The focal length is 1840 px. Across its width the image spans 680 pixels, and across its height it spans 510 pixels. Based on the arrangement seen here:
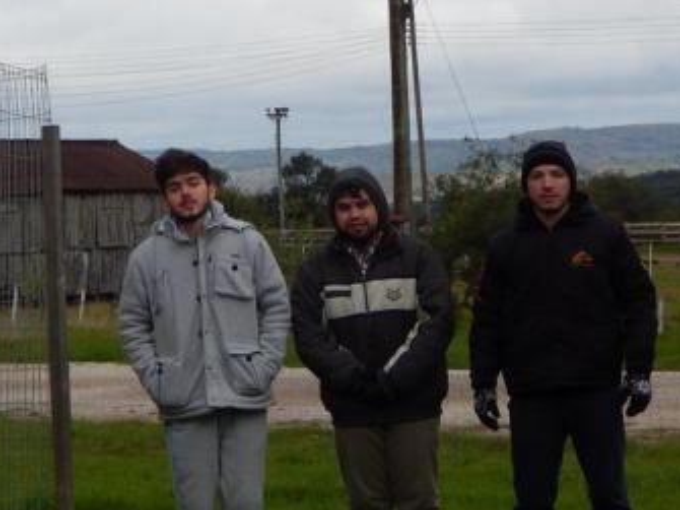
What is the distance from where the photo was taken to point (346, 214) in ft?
25.3

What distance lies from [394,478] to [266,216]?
39.9 m

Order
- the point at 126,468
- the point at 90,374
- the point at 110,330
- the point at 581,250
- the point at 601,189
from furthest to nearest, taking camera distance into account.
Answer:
the point at 601,189 → the point at 110,330 → the point at 90,374 → the point at 126,468 → the point at 581,250

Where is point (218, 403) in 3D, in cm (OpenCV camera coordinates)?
(-50, 61, 755)

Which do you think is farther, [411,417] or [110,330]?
[110,330]

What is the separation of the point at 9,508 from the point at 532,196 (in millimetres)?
2601

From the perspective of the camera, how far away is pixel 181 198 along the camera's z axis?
7.63 meters

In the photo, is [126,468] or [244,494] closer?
[244,494]

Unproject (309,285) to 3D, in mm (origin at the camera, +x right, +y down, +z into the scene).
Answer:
(-130, 129, 7804)

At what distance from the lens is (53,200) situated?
8.04 metres

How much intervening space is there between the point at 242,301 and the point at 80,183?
1722 inches

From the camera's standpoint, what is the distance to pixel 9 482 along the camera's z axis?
25.8 feet

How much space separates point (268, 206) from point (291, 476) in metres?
44.0

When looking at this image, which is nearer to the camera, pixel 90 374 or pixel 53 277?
pixel 53 277

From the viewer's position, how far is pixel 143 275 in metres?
7.70

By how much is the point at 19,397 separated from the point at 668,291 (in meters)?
35.1

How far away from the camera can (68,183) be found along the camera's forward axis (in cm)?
5042

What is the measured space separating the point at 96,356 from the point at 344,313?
2006 centimetres

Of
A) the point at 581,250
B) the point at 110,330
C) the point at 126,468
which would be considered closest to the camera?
the point at 581,250

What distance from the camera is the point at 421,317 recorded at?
8111mm

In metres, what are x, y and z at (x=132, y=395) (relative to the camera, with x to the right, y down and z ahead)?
(-2.36, 1.60, 20.89)

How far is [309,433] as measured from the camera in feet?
54.1

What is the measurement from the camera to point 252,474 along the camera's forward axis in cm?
772
